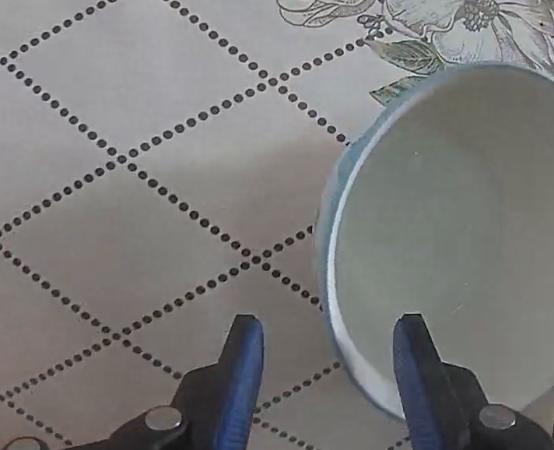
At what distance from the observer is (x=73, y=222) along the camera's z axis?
0.550 feet

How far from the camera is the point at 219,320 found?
7.21 inches

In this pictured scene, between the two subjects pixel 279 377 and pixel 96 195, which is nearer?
pixel 96 195

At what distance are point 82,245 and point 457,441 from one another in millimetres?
146

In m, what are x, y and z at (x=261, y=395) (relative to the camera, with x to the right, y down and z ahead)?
(-0.008, 0.071, 0.191)

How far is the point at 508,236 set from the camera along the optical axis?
0.525ft

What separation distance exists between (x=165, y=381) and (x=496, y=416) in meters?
0.140

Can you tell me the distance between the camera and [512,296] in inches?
6.24

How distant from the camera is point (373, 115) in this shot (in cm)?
18.3

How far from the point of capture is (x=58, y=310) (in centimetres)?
17.1

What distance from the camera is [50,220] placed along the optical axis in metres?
0.166

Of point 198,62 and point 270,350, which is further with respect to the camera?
point 270,350

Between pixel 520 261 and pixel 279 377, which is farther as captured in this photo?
pixel 279 377

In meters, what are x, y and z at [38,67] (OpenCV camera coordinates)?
(-0.092, -0.058, 0.157)

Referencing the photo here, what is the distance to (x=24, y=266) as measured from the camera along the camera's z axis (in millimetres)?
166

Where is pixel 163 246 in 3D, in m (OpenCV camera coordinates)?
(-0.043, 0.008, 0.175)

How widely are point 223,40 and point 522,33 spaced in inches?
5.51

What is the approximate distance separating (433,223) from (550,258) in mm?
46

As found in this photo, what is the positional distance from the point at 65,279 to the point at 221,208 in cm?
6.7

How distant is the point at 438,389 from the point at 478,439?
1.6cm

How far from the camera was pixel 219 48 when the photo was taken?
0.555ft
